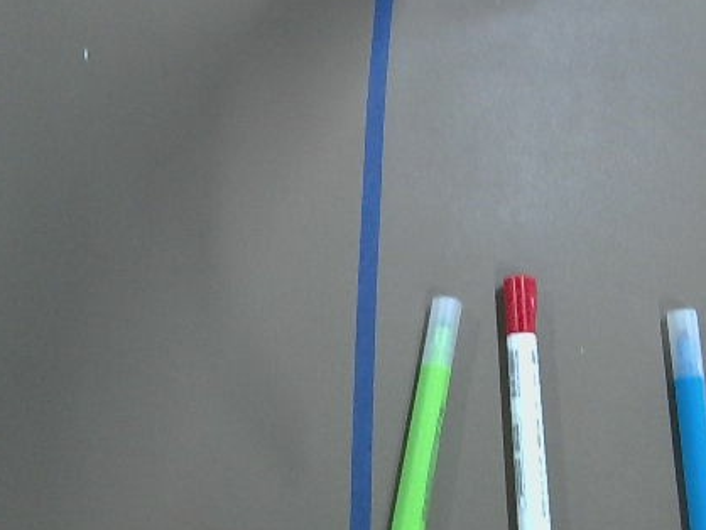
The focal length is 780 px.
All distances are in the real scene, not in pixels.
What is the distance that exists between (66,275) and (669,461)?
12.71 inches

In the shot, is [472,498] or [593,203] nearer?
[472,498]

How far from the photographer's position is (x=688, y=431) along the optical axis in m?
0.387

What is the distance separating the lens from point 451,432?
391 mm

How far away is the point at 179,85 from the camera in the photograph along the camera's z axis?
1.437ft

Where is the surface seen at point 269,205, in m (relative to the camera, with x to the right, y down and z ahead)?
(-0.045, -0.032, 0.421)

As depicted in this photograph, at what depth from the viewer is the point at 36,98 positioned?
1.414 ft

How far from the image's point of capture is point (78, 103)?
1.415 feet

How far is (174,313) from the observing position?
400 mm

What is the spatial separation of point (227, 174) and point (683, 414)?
0.270m

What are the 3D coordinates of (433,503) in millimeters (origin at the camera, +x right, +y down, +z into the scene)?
(40, 118, 380)

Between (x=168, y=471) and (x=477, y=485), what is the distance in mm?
151

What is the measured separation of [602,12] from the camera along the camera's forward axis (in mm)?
468

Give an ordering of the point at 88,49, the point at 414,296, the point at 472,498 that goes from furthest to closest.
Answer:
the point at 88,49 > the point at 414,296 > the point at 472,498

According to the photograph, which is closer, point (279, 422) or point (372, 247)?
point (279, 422)

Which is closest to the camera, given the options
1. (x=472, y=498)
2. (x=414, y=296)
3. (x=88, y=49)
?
(x=472, y=498)

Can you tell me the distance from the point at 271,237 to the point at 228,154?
0.053 meters

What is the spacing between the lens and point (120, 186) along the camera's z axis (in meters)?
0.419

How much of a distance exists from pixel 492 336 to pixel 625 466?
9.4 centimetres

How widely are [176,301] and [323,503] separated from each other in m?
0.126

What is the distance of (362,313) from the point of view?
1.333ft

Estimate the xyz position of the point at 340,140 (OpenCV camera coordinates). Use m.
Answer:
(-0.007, -0.069, 0.434)
